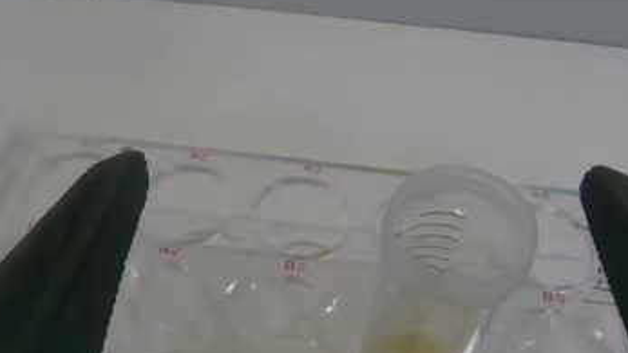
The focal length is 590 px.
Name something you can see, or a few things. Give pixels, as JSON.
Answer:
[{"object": "clear well rack", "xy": [165, 310]}]

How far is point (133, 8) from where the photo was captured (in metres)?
0.359

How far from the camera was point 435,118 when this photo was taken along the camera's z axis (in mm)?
309

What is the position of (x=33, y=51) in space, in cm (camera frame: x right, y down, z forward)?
(-15.6, -6.9, 32.9)

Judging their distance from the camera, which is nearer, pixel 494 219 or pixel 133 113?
pixel 494 219

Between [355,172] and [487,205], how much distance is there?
15.7 cm

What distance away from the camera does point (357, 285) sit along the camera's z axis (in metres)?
0.229

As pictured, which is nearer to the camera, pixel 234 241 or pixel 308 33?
pixel 234 241

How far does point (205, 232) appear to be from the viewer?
0.819ft

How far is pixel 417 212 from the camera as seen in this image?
12.8 cm

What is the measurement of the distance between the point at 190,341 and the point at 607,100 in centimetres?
25.4

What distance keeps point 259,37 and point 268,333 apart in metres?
0.190

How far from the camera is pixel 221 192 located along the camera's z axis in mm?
268

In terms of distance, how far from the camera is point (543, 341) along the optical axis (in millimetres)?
200

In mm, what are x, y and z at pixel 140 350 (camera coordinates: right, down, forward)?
(-65, 65, 215)

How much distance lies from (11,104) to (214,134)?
107mm

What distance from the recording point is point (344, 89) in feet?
1.054

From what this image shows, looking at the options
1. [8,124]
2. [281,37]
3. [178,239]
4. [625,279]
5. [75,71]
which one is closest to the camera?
[625,279]
